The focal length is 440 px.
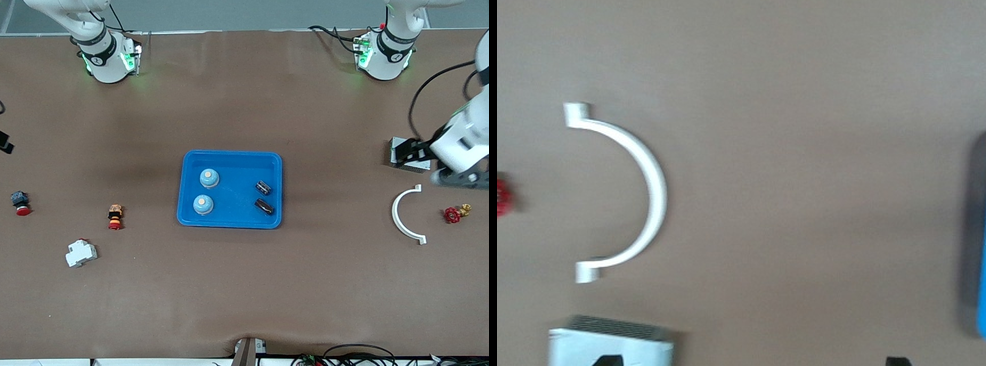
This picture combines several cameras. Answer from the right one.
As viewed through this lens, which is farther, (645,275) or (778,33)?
(645,275)

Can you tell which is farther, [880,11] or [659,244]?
[659,244]

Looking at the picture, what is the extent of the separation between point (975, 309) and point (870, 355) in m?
0.15

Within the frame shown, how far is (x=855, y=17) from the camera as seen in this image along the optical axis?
47.6cm

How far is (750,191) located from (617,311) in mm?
217

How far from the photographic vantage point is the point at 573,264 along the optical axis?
52.7 cm

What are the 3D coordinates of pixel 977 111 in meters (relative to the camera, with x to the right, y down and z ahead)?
(0.268, -0.082, 0.485)

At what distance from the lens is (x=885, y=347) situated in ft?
1.74

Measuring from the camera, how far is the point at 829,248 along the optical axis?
51.3cm

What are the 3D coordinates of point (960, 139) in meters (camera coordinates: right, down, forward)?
(0.252, -0.050, 0.490)

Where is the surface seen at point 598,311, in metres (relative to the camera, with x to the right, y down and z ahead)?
(-0.169, 0.154, 0.535)

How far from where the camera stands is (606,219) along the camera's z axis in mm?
517

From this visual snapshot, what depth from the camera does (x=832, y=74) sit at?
485 mm

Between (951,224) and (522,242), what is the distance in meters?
0.50

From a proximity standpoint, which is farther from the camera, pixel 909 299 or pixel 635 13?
pixel 909 299

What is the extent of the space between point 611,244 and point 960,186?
0.41m

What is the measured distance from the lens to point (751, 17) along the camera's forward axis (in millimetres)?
480

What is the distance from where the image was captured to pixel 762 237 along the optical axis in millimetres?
514

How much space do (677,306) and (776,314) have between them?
120 mm

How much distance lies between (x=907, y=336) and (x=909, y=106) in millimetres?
283

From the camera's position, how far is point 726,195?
1.668ft
